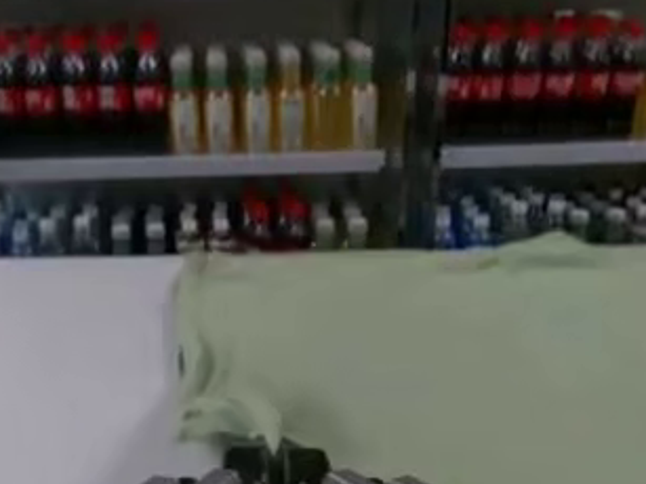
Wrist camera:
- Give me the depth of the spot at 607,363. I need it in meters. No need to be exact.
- About 0.46 m
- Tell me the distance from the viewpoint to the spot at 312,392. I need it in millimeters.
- About 403 mm
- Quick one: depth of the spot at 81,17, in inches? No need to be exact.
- About 62 in
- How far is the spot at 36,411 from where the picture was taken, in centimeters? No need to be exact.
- About 39 cm
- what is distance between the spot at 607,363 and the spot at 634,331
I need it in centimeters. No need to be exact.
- About 6 cm
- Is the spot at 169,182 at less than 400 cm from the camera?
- Yes
